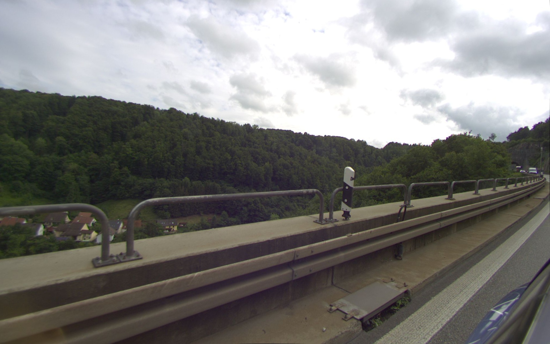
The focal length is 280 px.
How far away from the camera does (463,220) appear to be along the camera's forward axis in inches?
264

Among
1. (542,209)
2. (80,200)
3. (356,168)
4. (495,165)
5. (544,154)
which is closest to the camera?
(80,200)

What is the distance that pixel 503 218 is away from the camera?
27.4 feet

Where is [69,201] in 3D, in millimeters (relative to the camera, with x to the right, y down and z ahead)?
(-1258, 199, 1769)

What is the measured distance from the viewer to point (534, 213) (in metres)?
10.2

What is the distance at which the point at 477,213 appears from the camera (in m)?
6.95

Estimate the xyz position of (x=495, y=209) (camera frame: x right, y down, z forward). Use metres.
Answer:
(7.06, 1.22, 8.97)

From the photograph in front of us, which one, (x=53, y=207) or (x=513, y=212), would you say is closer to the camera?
(x=53, y=207)

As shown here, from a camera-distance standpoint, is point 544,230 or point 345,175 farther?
point 544,230

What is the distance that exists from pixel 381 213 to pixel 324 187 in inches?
3258

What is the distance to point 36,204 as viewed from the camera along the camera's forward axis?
1.67 metres

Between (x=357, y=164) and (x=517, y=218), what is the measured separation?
8006 millimetres

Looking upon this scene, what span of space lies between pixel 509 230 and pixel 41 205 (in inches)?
367

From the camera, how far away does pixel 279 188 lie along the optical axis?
2.97m

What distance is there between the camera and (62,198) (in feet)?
5.60

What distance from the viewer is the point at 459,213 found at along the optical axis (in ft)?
19.8

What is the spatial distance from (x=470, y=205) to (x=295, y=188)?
5.49 m

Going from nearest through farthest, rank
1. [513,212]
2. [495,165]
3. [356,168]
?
[356,168]
[513,212]
[495,165]

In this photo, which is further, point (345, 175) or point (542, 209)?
point (542, 209)

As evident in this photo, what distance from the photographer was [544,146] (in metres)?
35.8

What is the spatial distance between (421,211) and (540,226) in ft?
18.4

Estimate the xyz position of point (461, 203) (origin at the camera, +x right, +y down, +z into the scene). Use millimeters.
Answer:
(4470, 784, 6671)

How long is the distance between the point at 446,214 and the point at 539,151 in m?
43.6
